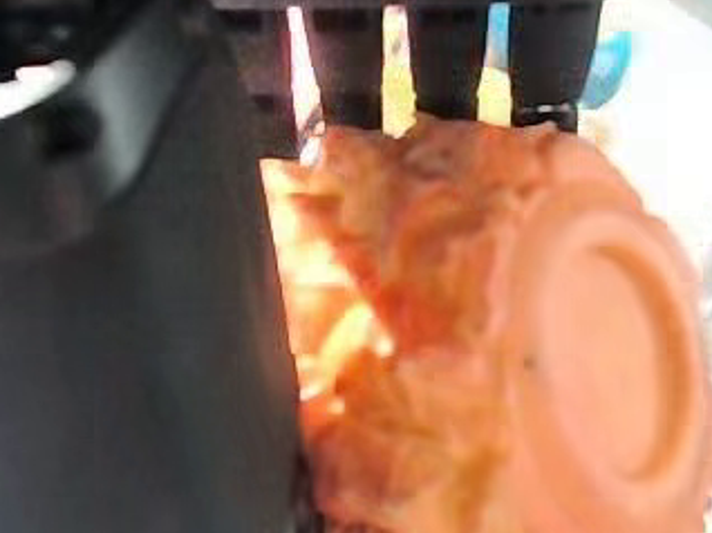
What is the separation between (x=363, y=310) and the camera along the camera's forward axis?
96 millimetres

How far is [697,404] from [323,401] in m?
0.058

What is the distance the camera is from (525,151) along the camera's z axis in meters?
0.101

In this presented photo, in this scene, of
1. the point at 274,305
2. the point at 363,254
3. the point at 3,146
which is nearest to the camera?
the point at 3,146

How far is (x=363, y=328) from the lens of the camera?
0.310ft

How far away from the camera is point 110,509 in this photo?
0.221ft

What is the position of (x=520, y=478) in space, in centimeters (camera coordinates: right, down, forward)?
(2.1, 2.6, 8.8)

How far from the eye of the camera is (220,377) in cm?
6.8

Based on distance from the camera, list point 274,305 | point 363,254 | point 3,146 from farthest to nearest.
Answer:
point 363,254 > point 274,305 > point 3,146

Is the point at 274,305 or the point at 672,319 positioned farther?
the point at 672,319

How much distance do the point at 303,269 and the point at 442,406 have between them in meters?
0.029

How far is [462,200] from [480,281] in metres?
0.014

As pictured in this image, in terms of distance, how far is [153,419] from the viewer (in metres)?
0.064

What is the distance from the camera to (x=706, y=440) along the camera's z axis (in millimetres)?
105

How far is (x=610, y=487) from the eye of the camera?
95mm

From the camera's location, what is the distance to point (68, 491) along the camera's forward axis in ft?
0.214

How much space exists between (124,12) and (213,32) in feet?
0.034

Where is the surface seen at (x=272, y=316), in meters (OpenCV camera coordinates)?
(-0.009, 0.005, 0.076)

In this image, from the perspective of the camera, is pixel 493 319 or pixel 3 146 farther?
pixel 493 319

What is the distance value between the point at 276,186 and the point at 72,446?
58 mm

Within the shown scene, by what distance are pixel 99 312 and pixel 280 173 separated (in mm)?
61

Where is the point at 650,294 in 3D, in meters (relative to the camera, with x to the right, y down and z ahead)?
(0.046, 0.004, 0.105)

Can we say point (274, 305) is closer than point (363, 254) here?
Yes
